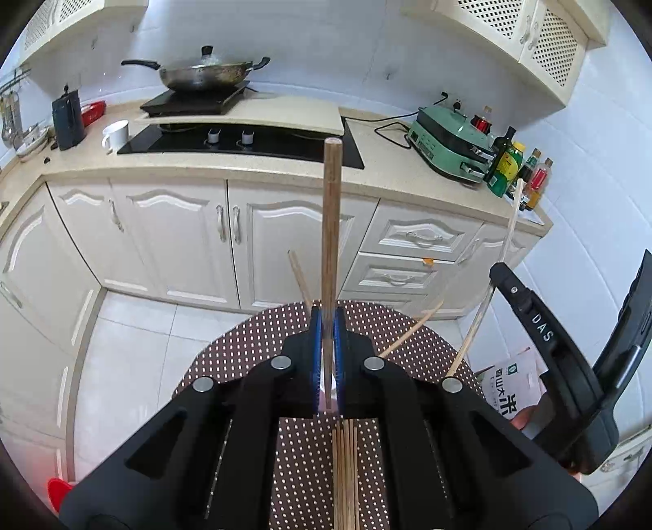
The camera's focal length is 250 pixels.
Answer this for the image: the dark wooden chopstick seen at (331, 228) closer to the camera than the stove seen at (245, 143)? Yes or no?
=> yes
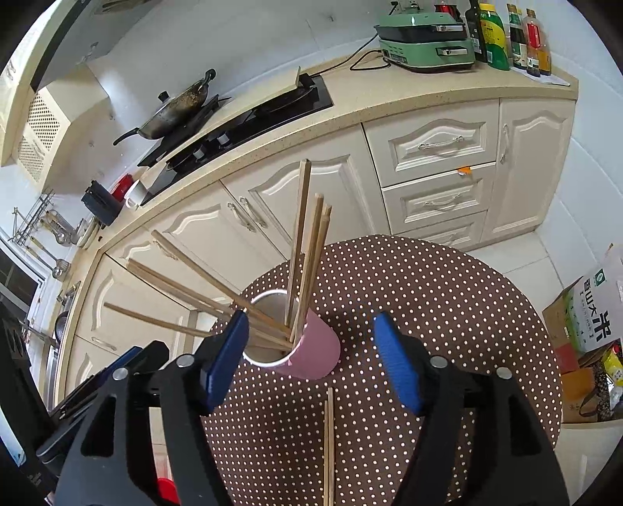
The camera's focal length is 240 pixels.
Answer this for the image: the surface at (463, 366) closer to the camera than the surface at (180, 169)? Yes or no?
=> yes
